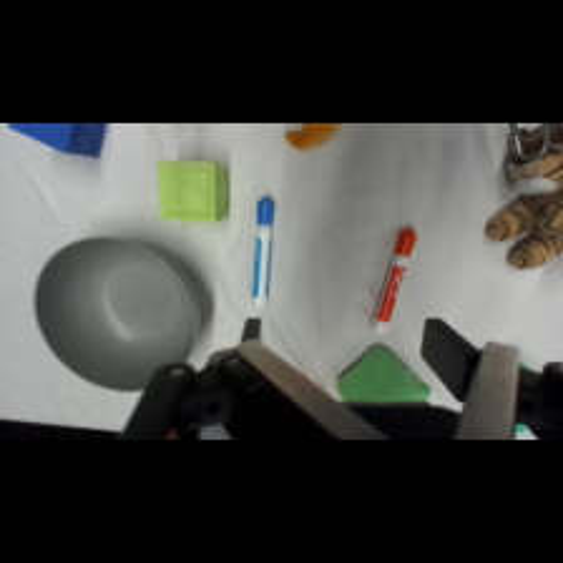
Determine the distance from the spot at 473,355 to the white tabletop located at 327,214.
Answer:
approx. 24.3 centimetres
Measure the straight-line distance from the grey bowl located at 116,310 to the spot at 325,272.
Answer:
approx. 25.9 centimetres
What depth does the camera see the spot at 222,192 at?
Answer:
approx. 30.9 centimetres
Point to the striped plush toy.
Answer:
536,202
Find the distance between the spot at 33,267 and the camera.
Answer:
approx. 37.2 centimetres
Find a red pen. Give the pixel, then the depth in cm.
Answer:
395,275, 32.6 centimetres
